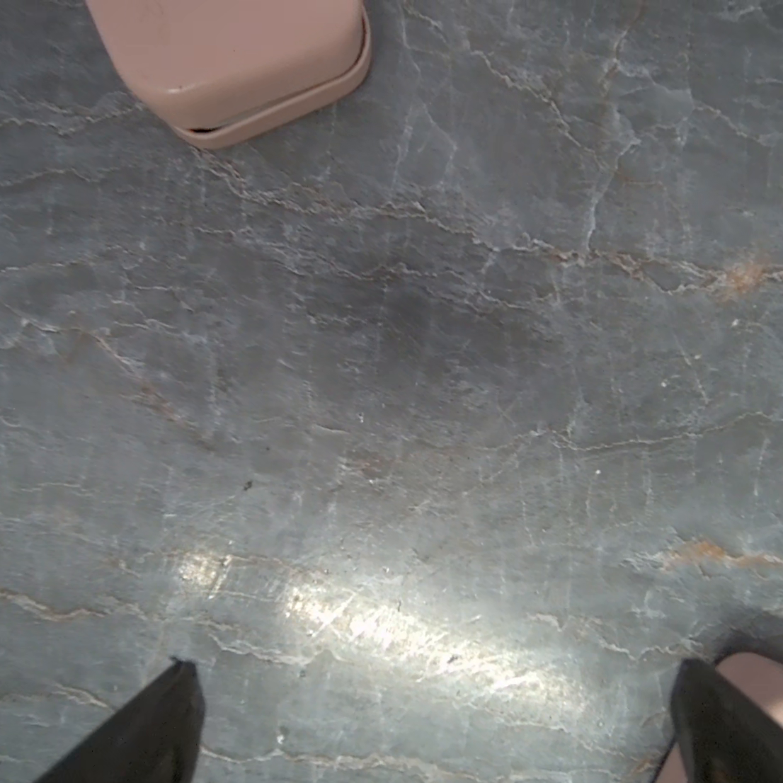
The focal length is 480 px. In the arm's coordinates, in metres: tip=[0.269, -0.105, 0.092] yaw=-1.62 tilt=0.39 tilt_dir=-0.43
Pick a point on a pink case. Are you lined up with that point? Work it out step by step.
Pink case: pixel (229, 66)
Going straight down, the gripper lands at: (391, 542)
Error right in the picture ≈ -0.044 m
Error up in the picture ≈ 0.132 m
Picture right, in the arm's axes = (cos(yaw), sin(yaw)) = (cos(-1.62), sin(-1.62)) = (-0.049, -0.999)
Picture up, in the arm's axes = (-sin(yaw), cos(yaw)) = (0.999, -0.049)
Move = error right · picture right + error up · picture up = -0.044 · (-0.049, -0.999) + 0.132 · (0.999, -0.049) = (0.134, 0.037) m
Target = tip + move = (0.269, -0.105) + (0.134, 0.037) = (0.403, -0.068) m
Length of the move = √(0.134² + 0.037²) = 0.139 m
Lined up (within 0.02 m)? 0.139 ≥ 0.02, so no
